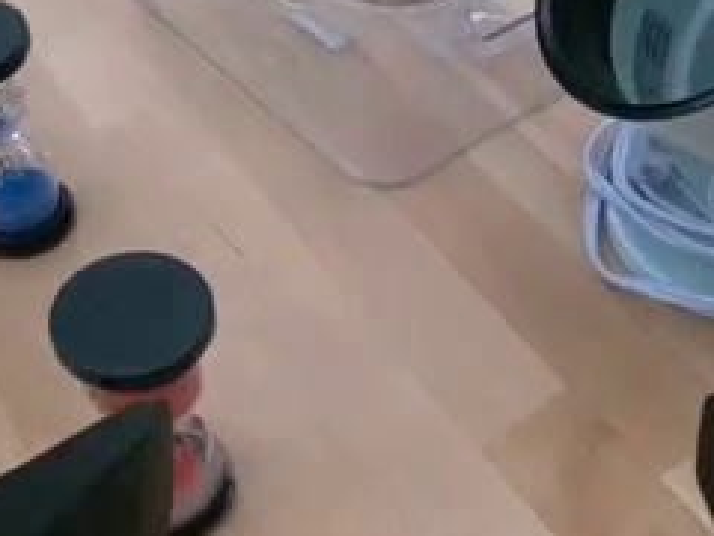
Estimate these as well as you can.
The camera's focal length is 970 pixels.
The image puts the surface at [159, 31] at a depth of 52.4cm.
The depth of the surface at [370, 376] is 38.1cm.
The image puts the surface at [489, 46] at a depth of 52.1cm.
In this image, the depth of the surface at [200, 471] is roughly 32.9cm.
